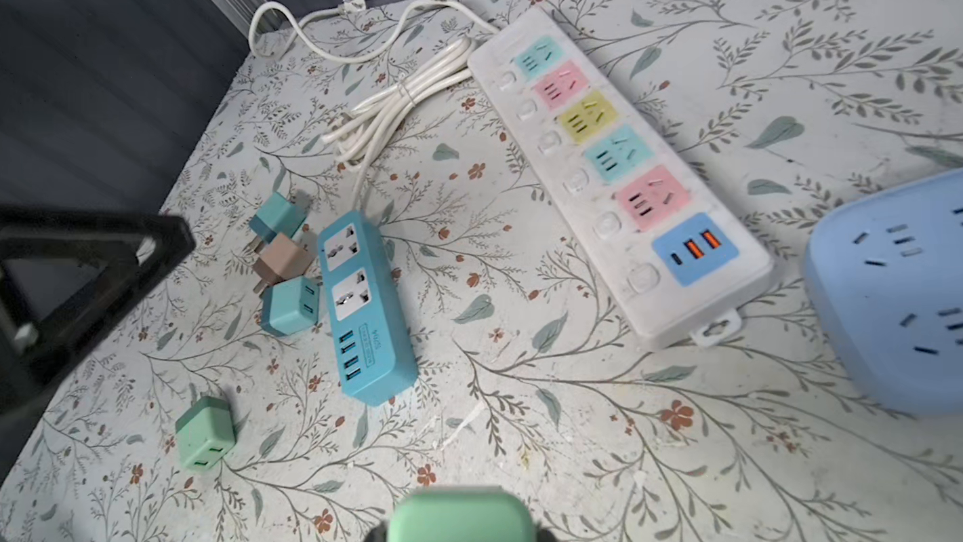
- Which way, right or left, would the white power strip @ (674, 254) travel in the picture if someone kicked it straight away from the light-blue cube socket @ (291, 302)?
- right
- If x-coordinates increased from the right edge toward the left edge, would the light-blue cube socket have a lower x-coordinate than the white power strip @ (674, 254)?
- no
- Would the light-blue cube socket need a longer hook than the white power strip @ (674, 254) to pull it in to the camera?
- yes
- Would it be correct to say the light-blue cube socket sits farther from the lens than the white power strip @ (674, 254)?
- yes
